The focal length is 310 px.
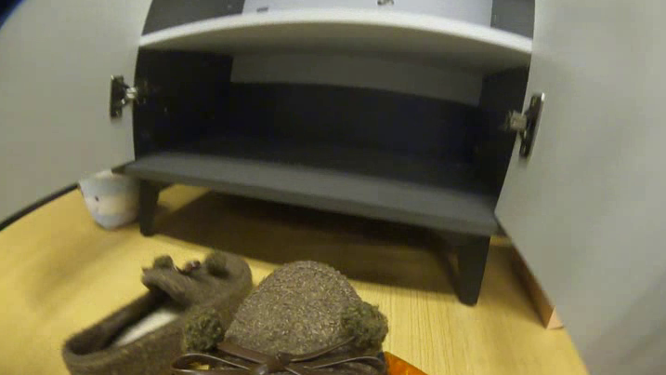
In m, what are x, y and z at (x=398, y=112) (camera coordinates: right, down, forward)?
(0.116, -0.158, 0.518)

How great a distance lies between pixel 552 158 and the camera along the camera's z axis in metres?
0.18

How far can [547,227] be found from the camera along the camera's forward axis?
16.9 cm

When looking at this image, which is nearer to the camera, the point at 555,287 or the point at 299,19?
the point at 555,287

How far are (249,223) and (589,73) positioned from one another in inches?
19.46

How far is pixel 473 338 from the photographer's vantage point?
10.33 inches

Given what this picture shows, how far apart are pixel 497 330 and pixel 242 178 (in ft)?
1.18

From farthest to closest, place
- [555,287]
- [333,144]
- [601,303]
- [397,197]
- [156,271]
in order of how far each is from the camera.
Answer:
1. [333,144]
2. [397,197]
3. [156,271]
4. [555,287]
5. [601,303]

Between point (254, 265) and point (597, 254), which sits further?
point (254, 265)

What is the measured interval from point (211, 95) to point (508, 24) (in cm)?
54.0

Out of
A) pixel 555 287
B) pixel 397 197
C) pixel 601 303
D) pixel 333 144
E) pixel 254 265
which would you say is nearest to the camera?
pixel 601 303

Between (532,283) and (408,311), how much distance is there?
0.640 ft

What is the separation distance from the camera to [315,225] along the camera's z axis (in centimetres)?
49.6

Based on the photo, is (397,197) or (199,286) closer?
(199,286)

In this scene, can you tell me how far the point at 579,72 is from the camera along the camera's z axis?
5.36 inches

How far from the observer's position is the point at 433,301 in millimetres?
327

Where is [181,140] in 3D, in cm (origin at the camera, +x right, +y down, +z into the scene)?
(-26.7, -9.7, 46.7)

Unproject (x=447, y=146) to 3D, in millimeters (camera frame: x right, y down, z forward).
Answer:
(209, -89, 514)

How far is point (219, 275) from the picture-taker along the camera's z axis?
25.2 cm

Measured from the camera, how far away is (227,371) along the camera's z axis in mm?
89

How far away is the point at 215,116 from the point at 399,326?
0.53 meters

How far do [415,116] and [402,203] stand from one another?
11.43 inches

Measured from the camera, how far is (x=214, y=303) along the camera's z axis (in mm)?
220
